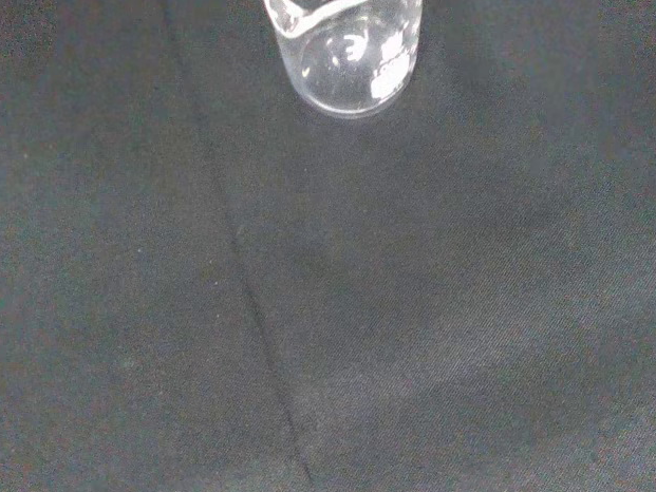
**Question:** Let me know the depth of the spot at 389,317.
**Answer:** 9.2 inches

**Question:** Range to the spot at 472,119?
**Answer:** 9.8 inches

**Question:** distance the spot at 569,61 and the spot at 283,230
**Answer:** 5.1 inches

